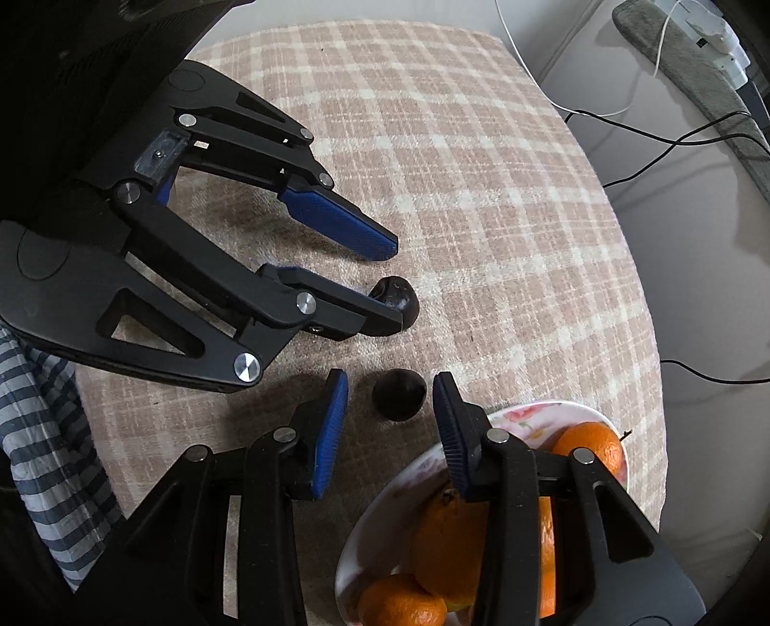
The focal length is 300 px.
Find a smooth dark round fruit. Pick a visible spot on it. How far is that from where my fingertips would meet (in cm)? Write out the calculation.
Where the fingertips would meet: pixel (389, 385), depth ≈ 12.9 cm
Smooth dark round fruit: pixel (399, 392), depth ≈ 12.2 cm
Forward = object depth - fingertip depth = 12.2 - 12.9 = -0.7 cm
Right of the fingertips ≈ 0.4 cm
Down from the fingertips ≈ 0.1 cm
Straight-line distance = sqrt(forward^2 + right^2 + down^2) = sqrt((-0.7)^2 + 0.4^2 + 0.1^2) = 0.8 cm
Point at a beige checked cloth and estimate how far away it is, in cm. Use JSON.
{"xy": [429, 127], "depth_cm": 18.0}
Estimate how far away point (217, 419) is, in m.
0.119
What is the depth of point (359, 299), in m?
0.106
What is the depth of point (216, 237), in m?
0.139
